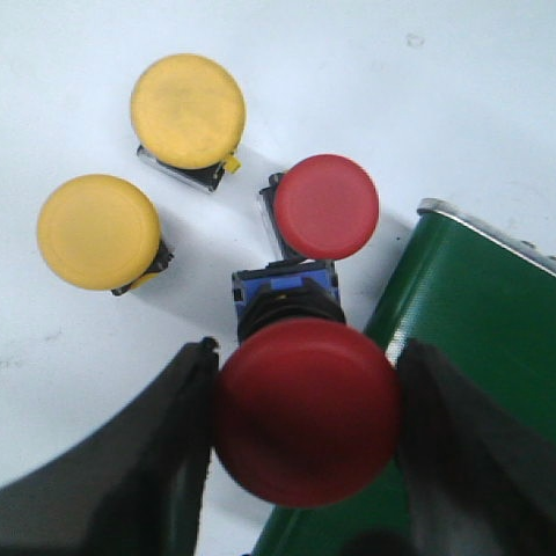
Could a parallel gripper set to 5 centimetres close around the yellow button at (187, 99)?
A. Yes B. No
Answer: A.
